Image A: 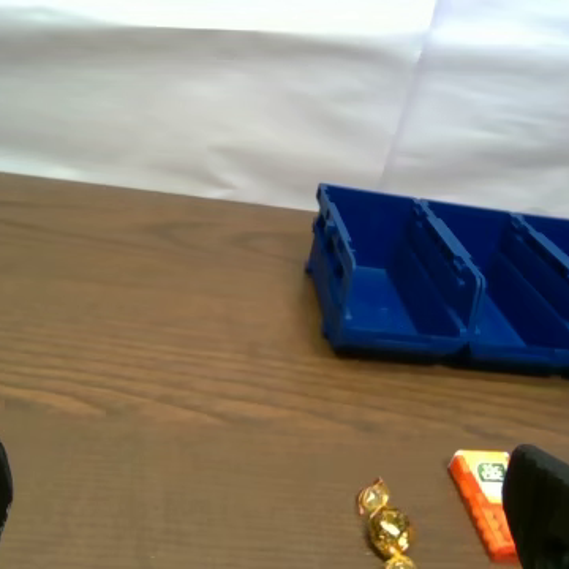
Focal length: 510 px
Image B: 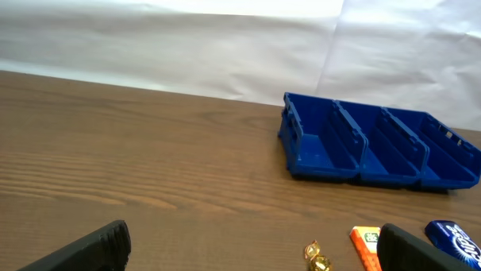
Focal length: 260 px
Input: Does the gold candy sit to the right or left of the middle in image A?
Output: Right
